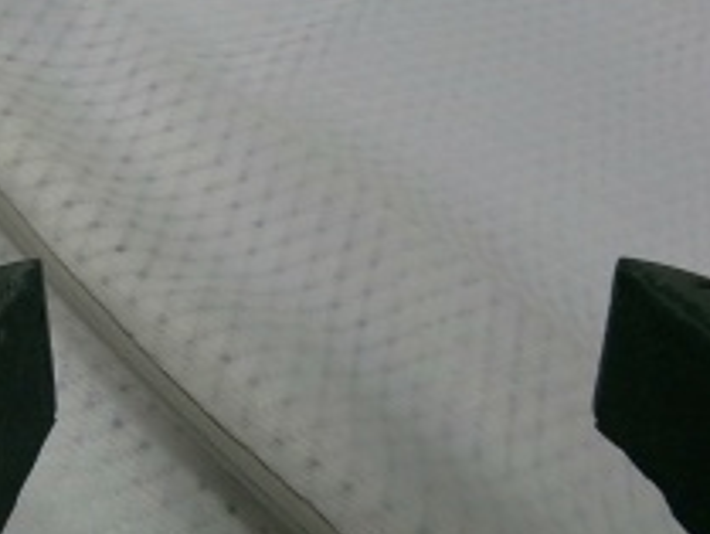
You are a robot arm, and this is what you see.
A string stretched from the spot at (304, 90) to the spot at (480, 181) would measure 5.1 cm.
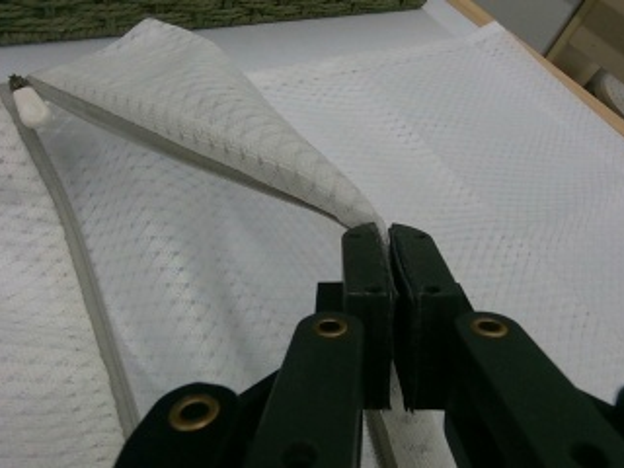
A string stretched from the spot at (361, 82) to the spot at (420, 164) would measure 8.0 cm.
